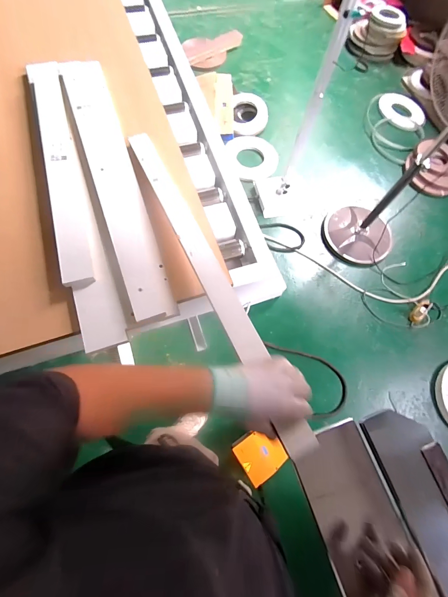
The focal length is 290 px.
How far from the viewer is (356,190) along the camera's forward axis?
202.8 centimetres

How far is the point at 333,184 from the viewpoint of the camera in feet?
6.90

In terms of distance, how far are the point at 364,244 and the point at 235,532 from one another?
5.761 ft

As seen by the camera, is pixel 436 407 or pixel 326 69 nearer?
pixel 326 69

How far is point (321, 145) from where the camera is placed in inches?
87.62

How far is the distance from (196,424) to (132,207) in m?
1.03

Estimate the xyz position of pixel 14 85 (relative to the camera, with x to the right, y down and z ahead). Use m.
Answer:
(-0.597, -0.607, 0.823)

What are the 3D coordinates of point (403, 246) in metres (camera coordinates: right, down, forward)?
(1.128, -0.326, 1.814)

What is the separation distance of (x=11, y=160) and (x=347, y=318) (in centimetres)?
161.8

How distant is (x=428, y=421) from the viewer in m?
1.53

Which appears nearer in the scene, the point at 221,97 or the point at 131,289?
the point at 131,289

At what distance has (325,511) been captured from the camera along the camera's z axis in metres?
0.58

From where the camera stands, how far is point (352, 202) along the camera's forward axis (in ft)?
6.34

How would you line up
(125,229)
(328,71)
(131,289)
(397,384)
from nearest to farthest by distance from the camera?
(131,289)
(125,229)
(328,71)
(397,384)

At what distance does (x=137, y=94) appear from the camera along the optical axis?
83.2 centimetres

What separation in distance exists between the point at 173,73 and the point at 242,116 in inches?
49.58

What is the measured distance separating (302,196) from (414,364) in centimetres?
115.5

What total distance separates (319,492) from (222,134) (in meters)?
2.04

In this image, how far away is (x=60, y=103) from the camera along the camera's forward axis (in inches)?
29.56

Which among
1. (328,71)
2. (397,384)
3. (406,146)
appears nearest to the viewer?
(328,71)

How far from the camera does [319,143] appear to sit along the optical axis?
7.322ft

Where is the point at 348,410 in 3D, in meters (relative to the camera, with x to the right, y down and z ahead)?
(0.618, 0.556, 1.431)

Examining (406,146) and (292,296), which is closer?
(292,296)
